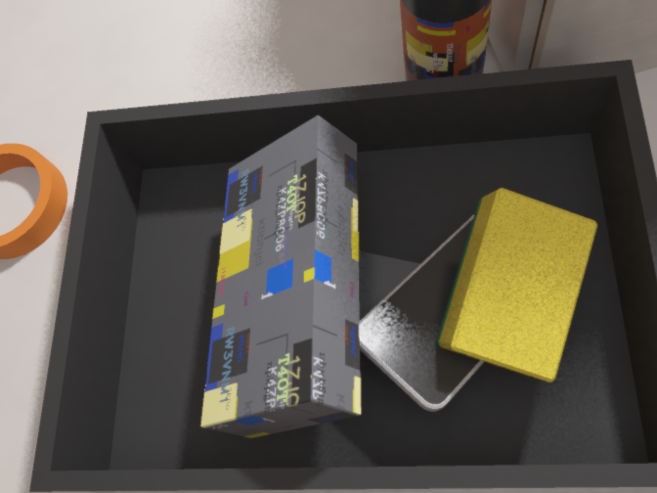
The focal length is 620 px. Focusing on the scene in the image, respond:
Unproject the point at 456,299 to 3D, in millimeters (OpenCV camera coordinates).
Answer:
(77, 32, 373)

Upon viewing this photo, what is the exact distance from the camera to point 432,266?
415 mm

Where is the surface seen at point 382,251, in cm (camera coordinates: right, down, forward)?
(4.0, 0.4, 46.1)

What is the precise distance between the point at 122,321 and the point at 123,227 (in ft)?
0.235

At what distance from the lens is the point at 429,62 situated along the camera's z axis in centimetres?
42.8

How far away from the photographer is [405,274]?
426 millimetres

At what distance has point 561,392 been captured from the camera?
40.8 cm

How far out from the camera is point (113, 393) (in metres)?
0.450

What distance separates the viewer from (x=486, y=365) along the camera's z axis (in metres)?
0.421

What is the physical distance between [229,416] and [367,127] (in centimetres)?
23.0

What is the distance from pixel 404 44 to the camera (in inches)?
17.36

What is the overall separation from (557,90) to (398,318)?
188 millimetres

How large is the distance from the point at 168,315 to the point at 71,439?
11.2 centimetres

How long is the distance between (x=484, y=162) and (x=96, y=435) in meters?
0.340

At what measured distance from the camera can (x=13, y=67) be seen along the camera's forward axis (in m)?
0.586

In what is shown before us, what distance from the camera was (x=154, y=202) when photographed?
0.507 metres

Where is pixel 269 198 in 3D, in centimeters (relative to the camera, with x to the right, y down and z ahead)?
(-3.8, -3.1, 39.9)

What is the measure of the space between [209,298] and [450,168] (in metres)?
0.208
